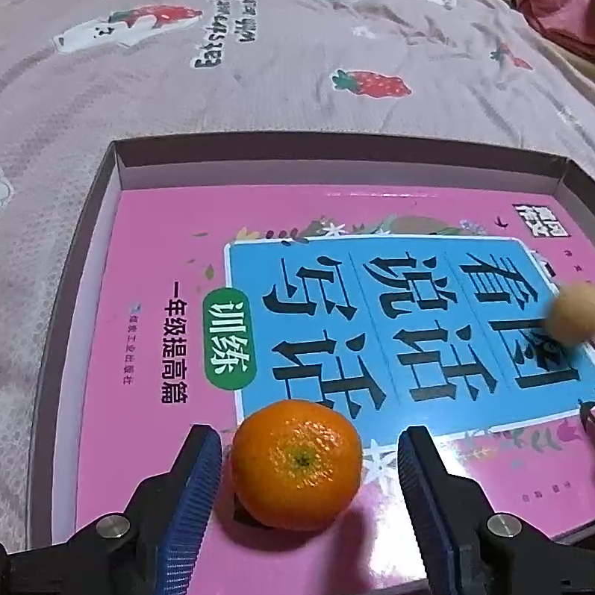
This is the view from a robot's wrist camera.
From the camera, how far is the orange mandarin?
Answer: 0.119 m
How much jaw opening does the orange mandarin require?
Answer: 0.037 m
Give me the range from the camera to the shallow box.
Answer: 0.178 m
